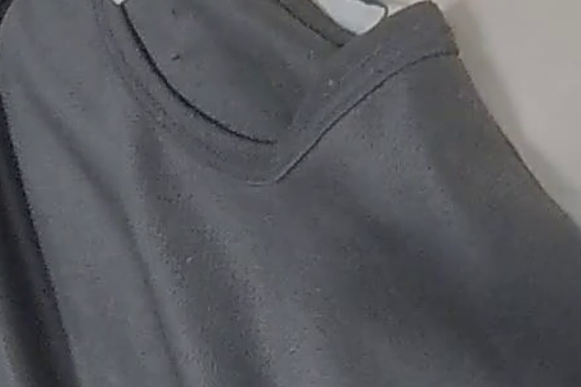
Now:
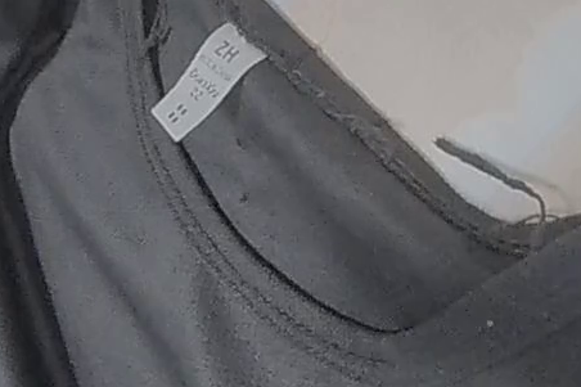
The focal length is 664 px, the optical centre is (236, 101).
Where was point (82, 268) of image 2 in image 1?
[49, 147]
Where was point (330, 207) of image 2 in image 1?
[239, 47]
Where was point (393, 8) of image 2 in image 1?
out of view
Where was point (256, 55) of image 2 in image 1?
out of view
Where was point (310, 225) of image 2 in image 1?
[224, 66]
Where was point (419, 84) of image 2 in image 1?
out of view
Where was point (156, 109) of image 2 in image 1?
out of view
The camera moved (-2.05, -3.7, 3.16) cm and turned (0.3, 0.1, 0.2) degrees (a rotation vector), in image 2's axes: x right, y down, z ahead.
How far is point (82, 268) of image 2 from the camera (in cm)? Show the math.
Match in image 1: (49, 147)
Lens distortion: small
Without the rotation = (49, 147) rotated by (-0.3, -0.1, -0.2) degrees = (48, 151)
Disparity in y = 151 - 268 = -117 px
Pixels from centre = 151 - 101 = 50 px
Depth = (focal length * move down - pixels from centre * move ahead) / disparity = (664 * (-3.7) - 50 * 3.16) / (-117) = (-2456.8 - 158) / (-117) = -2614.8 / (-117) = 22.3 cm
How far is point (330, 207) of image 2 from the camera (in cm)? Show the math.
Match in image 1: (239, 47)
Lens distortion: small
Without the rotation = (239, 47) rotated by (-0.3, -0.1, -0.2) degrees = (238, 50)
Disparity in y = 50 - 207 = -157 px
Pixels from centre = 50 - 101 = -51 px
Depth = (focal length * move down - pixels from centre * move ahead) / disparity = (664 * (-3.7) - (-51) * 3.16) / (-157) = (-2456.8 - (-161.16)) / (-157) = -2295.64 / (-157) = 14.6 cm
